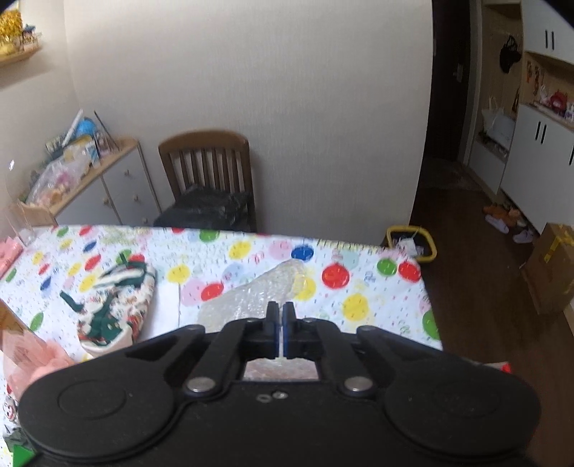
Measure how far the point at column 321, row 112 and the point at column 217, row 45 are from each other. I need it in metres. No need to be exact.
0.49 metres

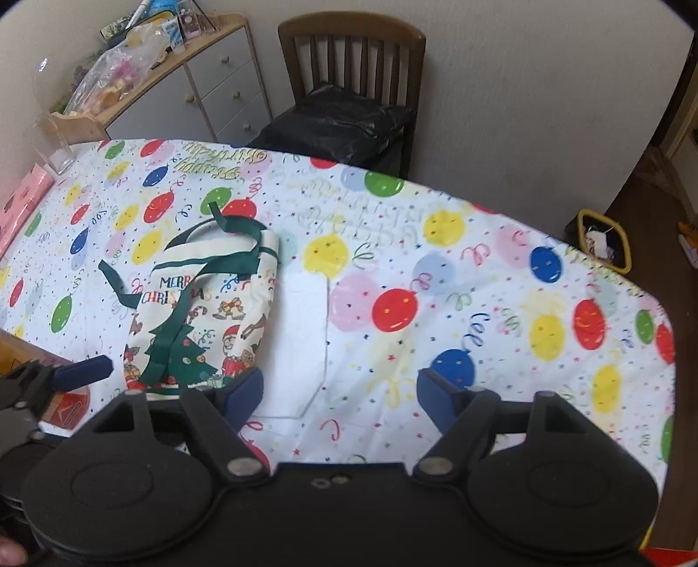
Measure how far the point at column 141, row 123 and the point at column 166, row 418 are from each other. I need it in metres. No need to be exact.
0.77 metres

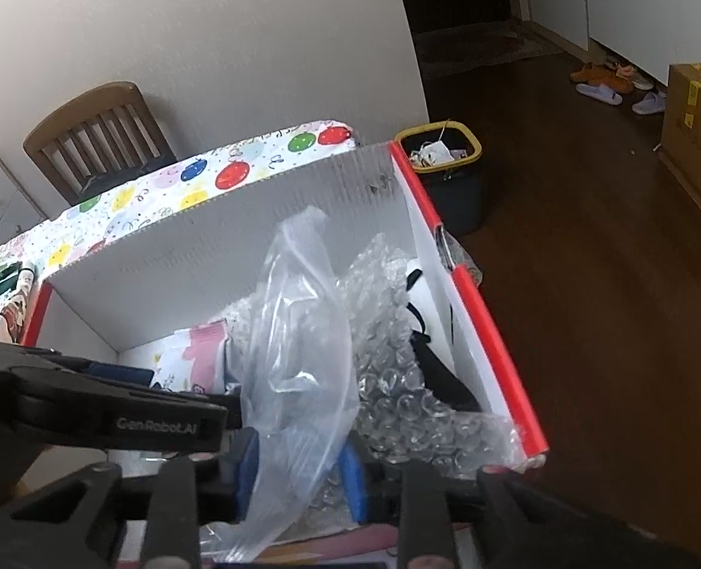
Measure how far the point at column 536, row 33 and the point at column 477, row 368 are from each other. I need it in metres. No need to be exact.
2.89 metres

